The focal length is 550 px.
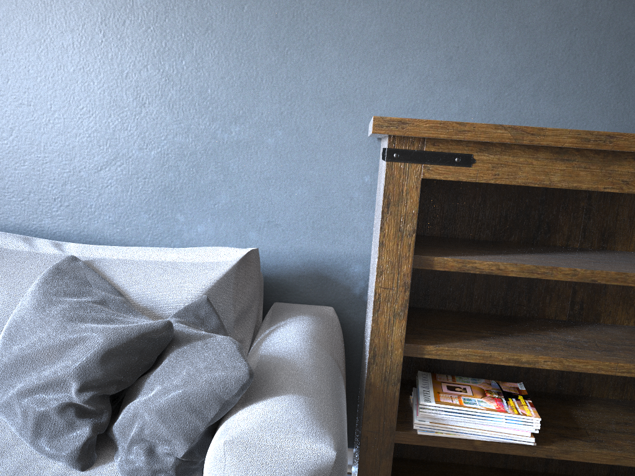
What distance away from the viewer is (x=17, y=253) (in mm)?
1529

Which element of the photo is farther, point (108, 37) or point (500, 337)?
point (108, 37)

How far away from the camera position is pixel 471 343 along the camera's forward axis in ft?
4.74

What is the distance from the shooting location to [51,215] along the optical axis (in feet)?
5.97

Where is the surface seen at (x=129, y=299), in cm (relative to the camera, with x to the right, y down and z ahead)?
(-49, 14, 144)

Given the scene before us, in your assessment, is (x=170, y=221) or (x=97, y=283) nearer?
(x=97, y=283)

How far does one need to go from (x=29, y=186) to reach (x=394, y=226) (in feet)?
4.08

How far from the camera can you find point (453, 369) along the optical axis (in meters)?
1.77

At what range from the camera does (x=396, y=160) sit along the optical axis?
129 centimetres

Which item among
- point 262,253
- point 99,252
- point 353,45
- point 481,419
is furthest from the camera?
point 262,253

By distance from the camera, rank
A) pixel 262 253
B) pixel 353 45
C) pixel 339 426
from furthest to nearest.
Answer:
pixel 262 253 → pixel 353 45 → pixel 339 426

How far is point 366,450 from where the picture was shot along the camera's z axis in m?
1.43

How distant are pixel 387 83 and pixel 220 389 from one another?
3.48ft

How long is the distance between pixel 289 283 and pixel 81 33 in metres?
1.02

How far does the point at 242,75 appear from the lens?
5.56 feet

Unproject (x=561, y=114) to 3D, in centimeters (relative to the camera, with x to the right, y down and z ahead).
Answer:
(73, -40, 165)

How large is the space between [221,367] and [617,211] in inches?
50.0

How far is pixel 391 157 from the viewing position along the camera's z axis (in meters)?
1.29

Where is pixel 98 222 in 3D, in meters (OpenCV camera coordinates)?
(-0.72, -0.08, 1.81)

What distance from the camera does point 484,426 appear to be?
1426 mm

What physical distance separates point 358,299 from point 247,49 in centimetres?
86

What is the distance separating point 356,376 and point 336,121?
2.75ft

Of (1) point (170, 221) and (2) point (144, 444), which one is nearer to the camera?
(2) point (144, 444)
